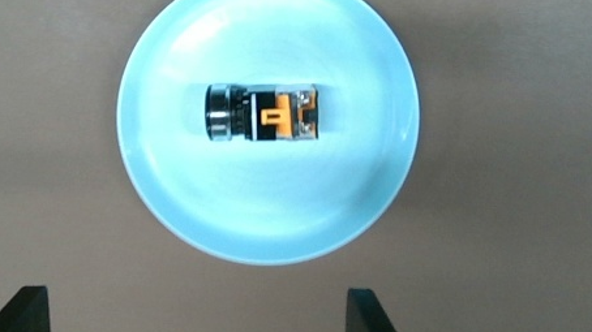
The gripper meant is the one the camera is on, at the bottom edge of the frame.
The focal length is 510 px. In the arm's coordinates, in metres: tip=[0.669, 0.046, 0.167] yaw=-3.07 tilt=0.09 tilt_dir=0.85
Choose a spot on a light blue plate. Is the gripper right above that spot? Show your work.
Light blue plate: at (265, 203)
Spot straight below the gripper: (231, 179)
Offset right in the picture ≈ 0.022 m
Offset up in the picture ≈ -0.017 m
Picture right, in the arm's axes = (cos(yaw), sin(yaw)) = (cos(-3.07), sin(-3.07)) = (-0.997, -0.072)
Picture up, in the arm's axes = (-sin(yaw), cos(yaw)) = (0.072, -0.997)
Move = offset right × picture right + offset up × picture up = 0.022 × (-0.997, -0.072) + (-0.017) × (0.072, -0.997) = (-0.023, 0.015) m
Target = tip + move = (0.669, 0.046) + (-0.023, 0.015) = (0.646, 0.061) m
Distance to move = √((-0.023)² + 0.015²) = 0.027 m
Lined up (within 0.02 m)? 0.027 ≥ 0.02, so no
